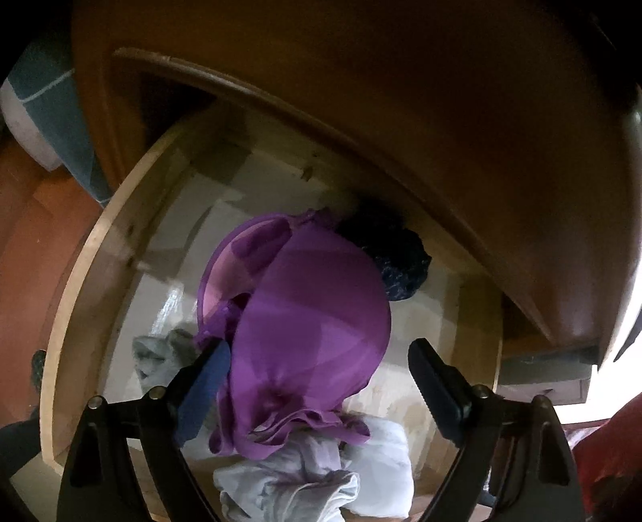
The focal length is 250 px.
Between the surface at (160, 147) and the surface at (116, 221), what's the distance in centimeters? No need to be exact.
Approximately 5 cm
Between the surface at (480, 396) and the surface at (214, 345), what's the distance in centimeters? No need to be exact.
Approximately 10 cm
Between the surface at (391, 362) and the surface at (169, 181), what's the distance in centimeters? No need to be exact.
Approximately 23 cm
